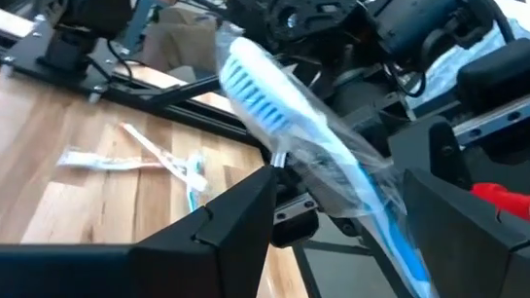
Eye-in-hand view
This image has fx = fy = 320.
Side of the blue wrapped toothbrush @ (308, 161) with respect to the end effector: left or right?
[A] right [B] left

B

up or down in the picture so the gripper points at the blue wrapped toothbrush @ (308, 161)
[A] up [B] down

A

